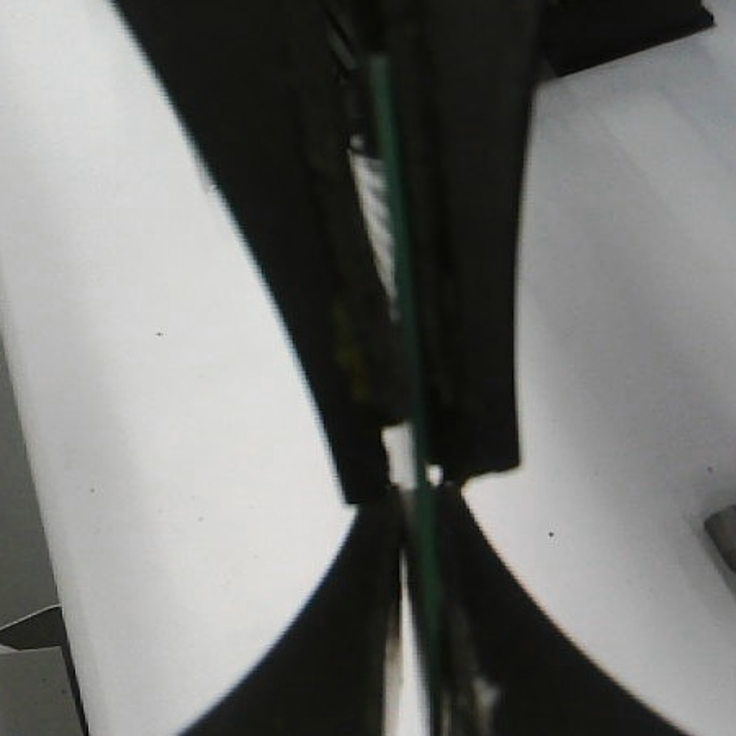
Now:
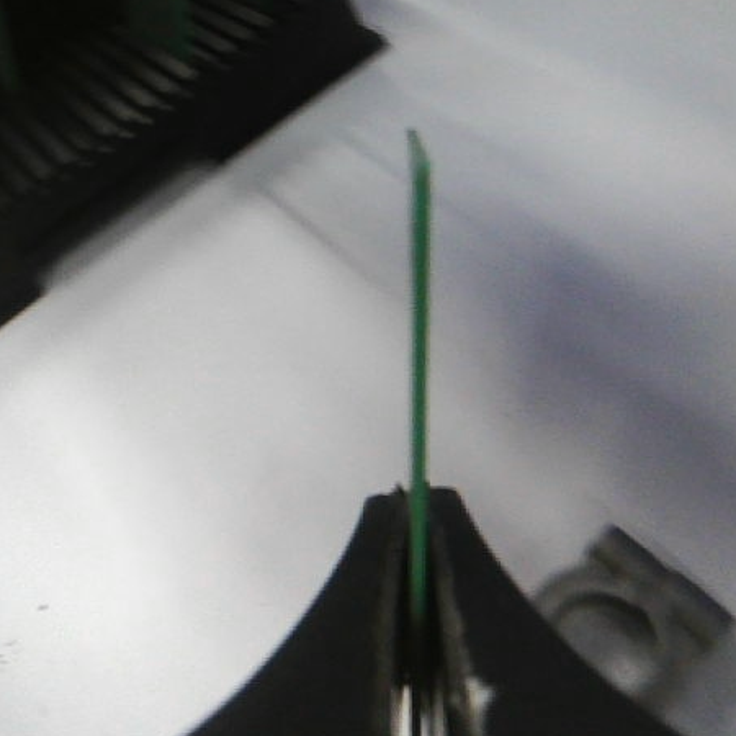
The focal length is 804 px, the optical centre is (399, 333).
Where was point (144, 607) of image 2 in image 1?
hidden
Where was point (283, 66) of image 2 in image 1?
[634, 14]
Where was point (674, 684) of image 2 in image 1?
out of view
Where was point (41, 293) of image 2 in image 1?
hidden
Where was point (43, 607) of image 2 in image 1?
hidden
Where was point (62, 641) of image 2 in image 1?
hidden
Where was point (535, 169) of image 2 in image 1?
out of view
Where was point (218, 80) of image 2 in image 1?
[585, 9]
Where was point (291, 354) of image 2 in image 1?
[589, 254]
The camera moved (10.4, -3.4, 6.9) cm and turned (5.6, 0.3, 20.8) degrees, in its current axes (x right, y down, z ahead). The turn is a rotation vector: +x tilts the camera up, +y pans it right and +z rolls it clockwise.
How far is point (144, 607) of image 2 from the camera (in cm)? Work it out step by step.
Match in image 1: hidden, so can't triangulate
Estimated depth ≈ 23.5 cm
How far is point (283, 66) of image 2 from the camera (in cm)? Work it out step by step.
Match in image 1: (634, 14)
Lens distortion: small
Without the rotation = (634, 14) rotated by (-5.6, -0.3, -20.8) degrees = (511, 42)
Disparity in x = 511 - 283 = 228 px
Pixels from centre = 511 - 399 = 112 px
Depth = (focal length * move right - pixels from centre * move ahead) / disparity = (804 * 10.4 - 112 * 6.9) / 228 = (8361.6 - 772.8) / 228 = 7588.8 / 228 = 33.3 cm
